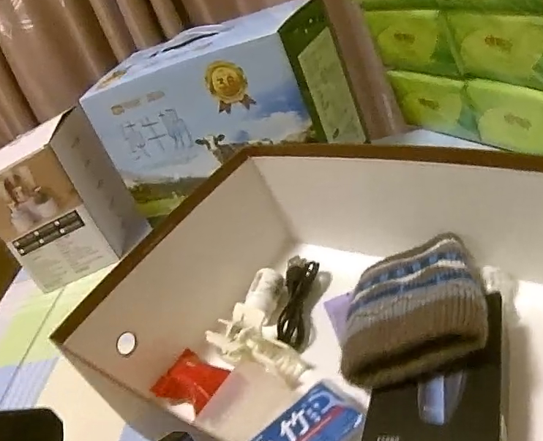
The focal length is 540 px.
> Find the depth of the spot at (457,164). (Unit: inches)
Roughly 14.2 inches.
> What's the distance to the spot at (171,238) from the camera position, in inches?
I'd say 17.7 inches.
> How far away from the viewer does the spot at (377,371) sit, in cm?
It's about 30.3 centimetres away.
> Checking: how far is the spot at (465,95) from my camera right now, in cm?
Somewhere near 54.0 centimetres.
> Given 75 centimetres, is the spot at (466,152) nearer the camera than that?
yes
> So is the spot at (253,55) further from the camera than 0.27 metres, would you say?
yes
